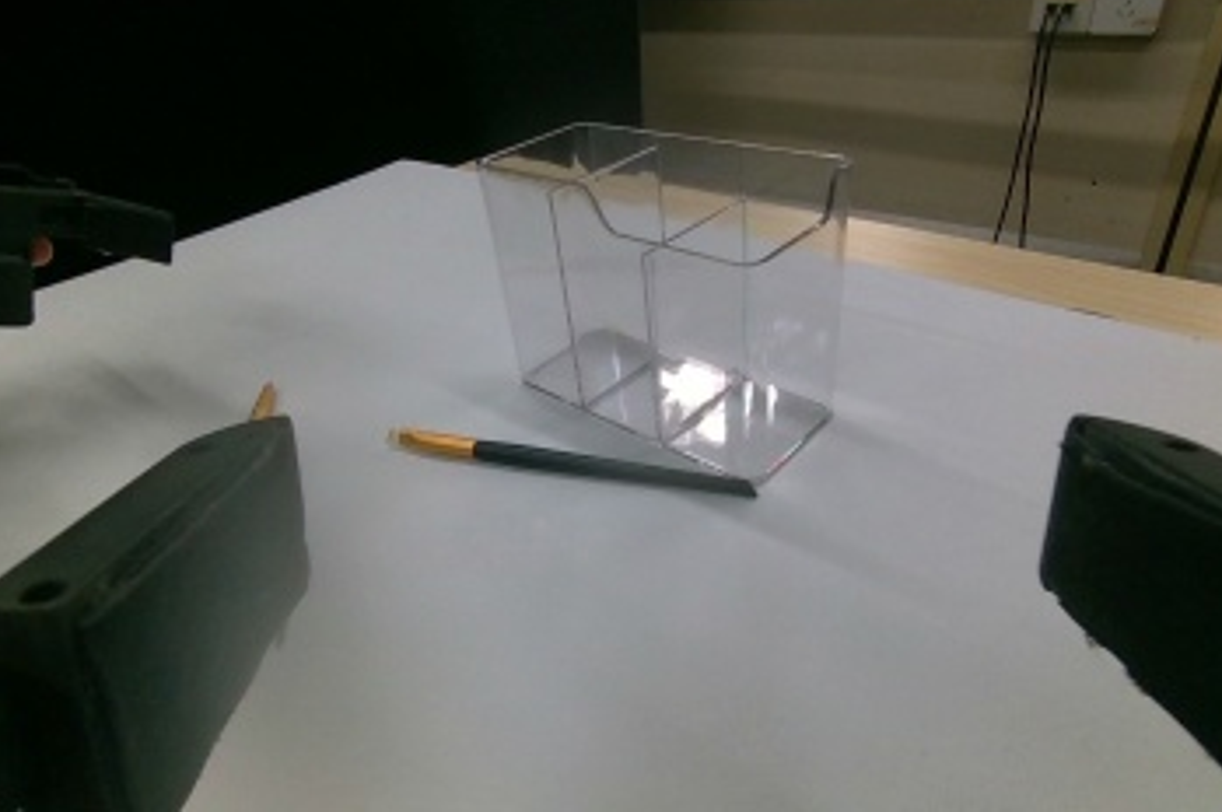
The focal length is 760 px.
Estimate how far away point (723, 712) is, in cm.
19.8
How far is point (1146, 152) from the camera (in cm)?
122.4
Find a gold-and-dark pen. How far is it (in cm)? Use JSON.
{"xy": [418, 439], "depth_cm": 30.5}
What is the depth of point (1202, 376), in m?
0.297
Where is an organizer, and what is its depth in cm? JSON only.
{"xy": [712, 288], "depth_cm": 23.4}
